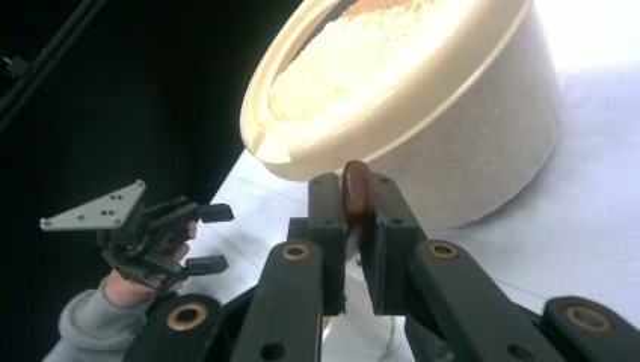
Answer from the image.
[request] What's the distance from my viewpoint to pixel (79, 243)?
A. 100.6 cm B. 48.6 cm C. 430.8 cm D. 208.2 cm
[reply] A. 100.6 cm
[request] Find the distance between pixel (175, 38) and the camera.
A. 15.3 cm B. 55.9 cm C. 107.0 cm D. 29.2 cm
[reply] C. 107.0 cm
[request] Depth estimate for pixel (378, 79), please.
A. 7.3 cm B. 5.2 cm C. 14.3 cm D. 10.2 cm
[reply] C. 14.3 cm
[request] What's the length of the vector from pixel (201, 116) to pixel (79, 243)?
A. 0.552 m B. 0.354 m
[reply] A. 0.552 m
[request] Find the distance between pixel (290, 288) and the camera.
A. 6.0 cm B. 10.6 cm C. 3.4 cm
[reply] A. 6.0 cm
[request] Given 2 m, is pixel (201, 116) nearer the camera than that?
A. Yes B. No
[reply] A. Yes
